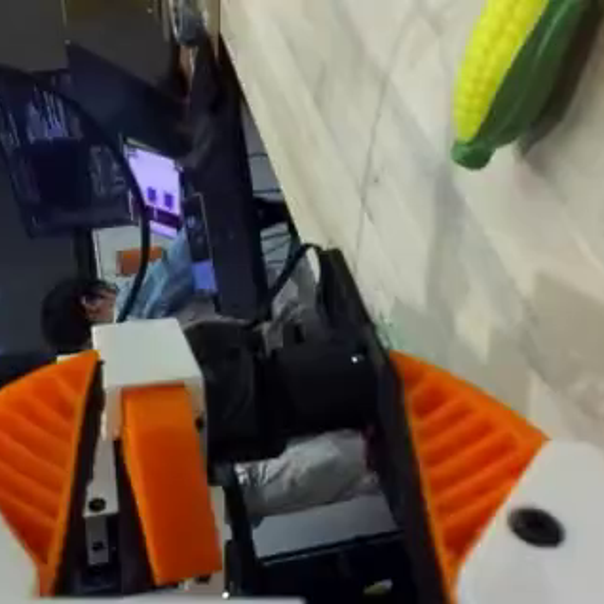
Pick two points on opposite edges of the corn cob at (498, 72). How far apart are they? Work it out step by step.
Actual size ≈ 3.3 cm
Edges: (462, 57), (551, 94)
Size in the image = √((551 - 462)² + (94 - 57)²) = 96 px
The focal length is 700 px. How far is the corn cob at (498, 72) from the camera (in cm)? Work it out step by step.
Depth = focal length · actual size / size in the image = 700 · 3.3 / 96 = 24.1 cm
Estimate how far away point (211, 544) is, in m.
0.197
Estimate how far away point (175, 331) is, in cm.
25.4
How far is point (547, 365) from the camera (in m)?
0.278
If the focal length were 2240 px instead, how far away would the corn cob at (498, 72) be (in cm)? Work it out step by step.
Depth = focal length · actual size / size in the image = 2240 · 3.3 / 96 = 77.0 cm
